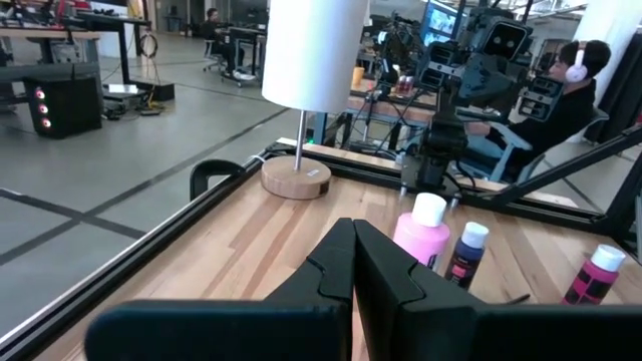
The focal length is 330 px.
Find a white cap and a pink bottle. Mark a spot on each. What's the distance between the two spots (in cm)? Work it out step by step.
White cap: at (428, 209), depth: about 29.5 cm
Pink bottle: at (422, 232), depth: about 29.5 cm
Offset across the image: about 2.2 cm
Depth offset = 29.5 - 29.5 = 0.0 cm
Distance = sqrt(offset across the image^2 + depth offset^2) = sqrt(2.2^2 + 0.0^2) = 2.2 cm
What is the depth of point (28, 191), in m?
2.041
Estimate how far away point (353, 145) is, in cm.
291.1
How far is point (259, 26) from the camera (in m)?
5.276
